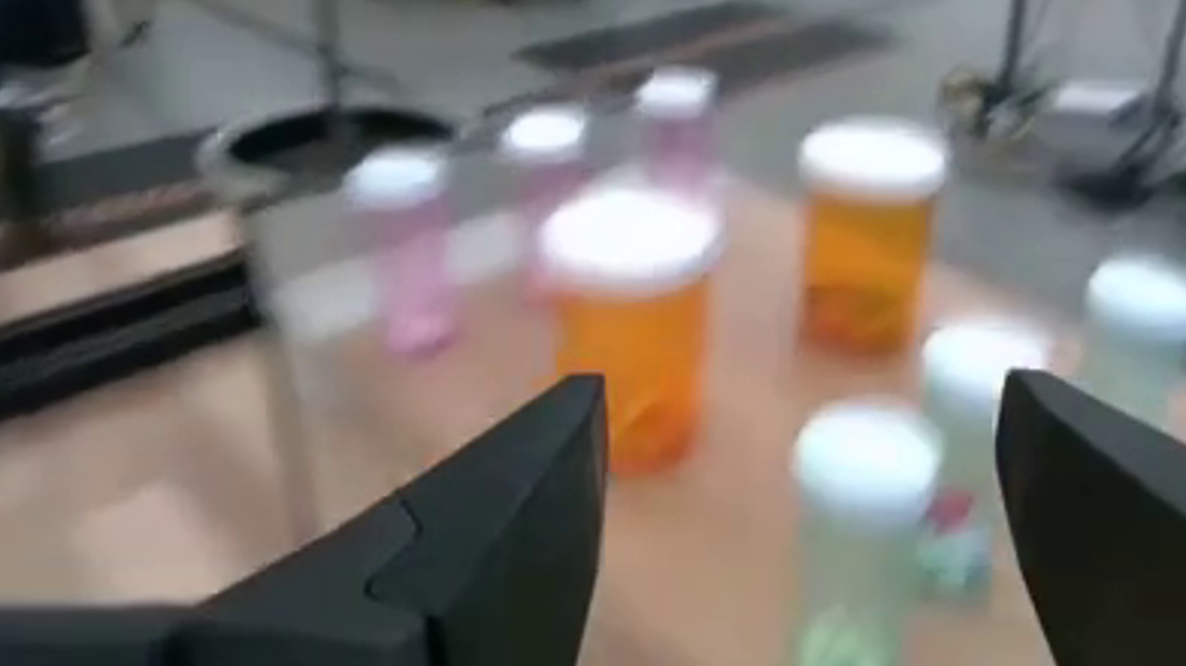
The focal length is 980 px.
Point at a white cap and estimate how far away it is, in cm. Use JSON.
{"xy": [872, 155], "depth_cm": 30.6}
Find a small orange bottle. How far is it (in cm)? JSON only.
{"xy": [630, 240], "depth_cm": 25.3}
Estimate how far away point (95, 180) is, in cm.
265.0
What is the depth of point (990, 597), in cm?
23.6
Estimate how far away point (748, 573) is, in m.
0.241
